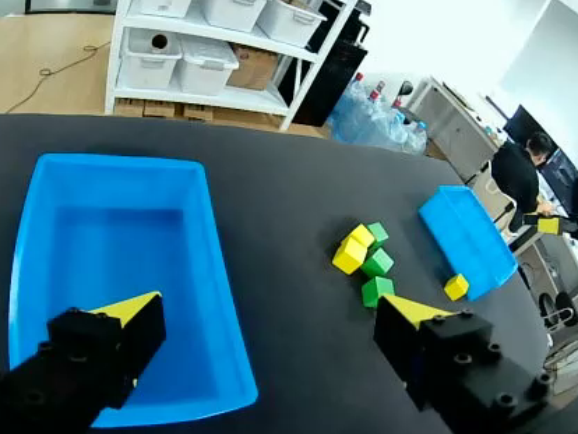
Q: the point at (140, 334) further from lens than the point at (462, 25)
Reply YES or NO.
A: NO
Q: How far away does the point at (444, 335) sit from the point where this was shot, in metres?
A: 0.07 meters
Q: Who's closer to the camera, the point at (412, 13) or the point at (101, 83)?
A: the point at (101, 83)
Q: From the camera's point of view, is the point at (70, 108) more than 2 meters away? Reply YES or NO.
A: NO
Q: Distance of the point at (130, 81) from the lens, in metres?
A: 1.23 meters
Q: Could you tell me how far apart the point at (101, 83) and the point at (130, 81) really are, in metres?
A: 0.37 meters
